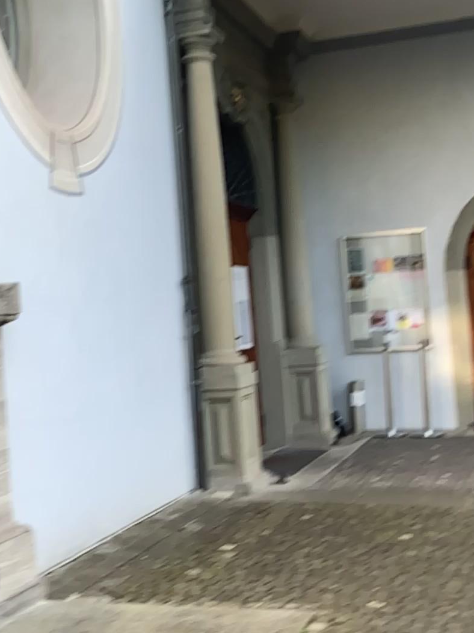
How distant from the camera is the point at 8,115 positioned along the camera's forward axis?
16.1 feet

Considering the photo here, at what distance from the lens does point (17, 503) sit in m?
4.58

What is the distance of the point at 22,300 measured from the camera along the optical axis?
4.92 meters

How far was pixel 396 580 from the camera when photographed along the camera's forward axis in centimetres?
471

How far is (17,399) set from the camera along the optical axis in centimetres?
472

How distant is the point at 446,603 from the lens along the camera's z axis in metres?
4.34

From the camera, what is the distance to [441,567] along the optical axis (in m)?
4.89
